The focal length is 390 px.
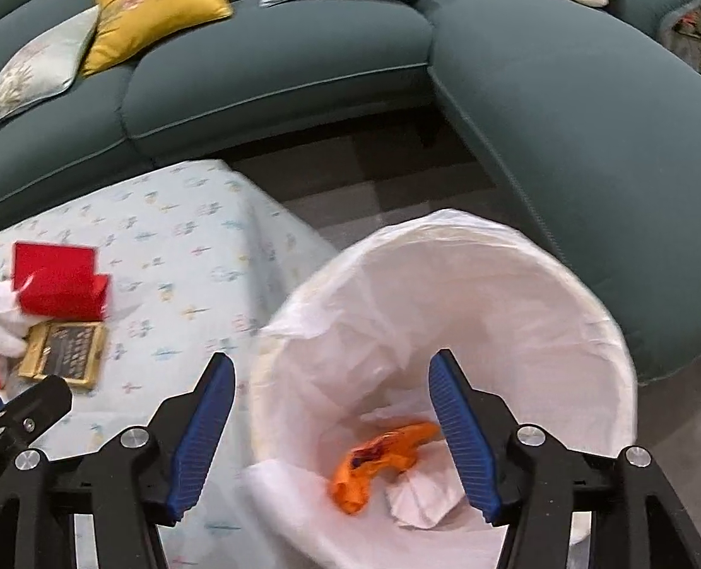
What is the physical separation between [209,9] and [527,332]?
3.097 ft

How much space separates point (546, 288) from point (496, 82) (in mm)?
460

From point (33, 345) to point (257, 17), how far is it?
81.6cm

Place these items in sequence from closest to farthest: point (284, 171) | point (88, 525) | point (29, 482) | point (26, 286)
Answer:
point (29, 482) → point (88, 525) → point (26, 286) → point (284, 171)

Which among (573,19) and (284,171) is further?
(284,171)

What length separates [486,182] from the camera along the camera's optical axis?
3.141 feet

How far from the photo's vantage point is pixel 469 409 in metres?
0.09

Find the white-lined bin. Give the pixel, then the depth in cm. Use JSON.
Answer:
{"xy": [456, 244], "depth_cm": 28.9}

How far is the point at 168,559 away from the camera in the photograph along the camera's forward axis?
0.630ft

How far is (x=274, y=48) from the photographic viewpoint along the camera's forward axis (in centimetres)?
68.7

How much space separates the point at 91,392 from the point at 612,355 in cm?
39.3

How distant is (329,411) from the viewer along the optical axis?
0.29 metres

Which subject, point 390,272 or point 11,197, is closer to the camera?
point 390,272

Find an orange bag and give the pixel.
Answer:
(380, 461)

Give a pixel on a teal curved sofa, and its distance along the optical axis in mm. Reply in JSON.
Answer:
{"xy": [330, 48], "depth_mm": 698}

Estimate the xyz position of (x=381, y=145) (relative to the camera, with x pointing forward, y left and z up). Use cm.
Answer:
(106.1, -9.0, 39.1)

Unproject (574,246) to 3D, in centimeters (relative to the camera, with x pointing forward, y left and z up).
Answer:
(43.6, -28.3, 4.5)

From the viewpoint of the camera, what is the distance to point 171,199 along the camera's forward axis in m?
0.38

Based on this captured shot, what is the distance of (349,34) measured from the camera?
0.70 meters

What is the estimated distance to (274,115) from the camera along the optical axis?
76.5 centimetres
